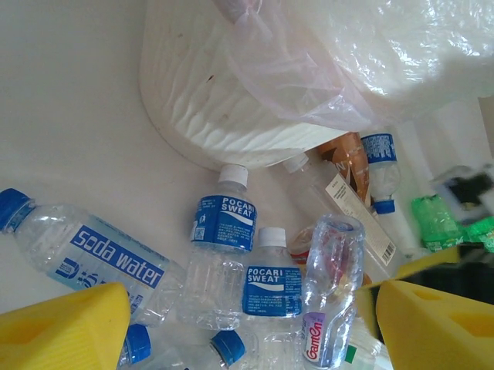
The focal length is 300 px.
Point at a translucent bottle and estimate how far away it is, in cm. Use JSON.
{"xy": [69, 244], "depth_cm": 22.9}
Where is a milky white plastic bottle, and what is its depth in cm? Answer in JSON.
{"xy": [272, 302], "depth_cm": 29.2}
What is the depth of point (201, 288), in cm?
26.3
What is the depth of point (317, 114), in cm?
16.5
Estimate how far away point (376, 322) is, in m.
0.206
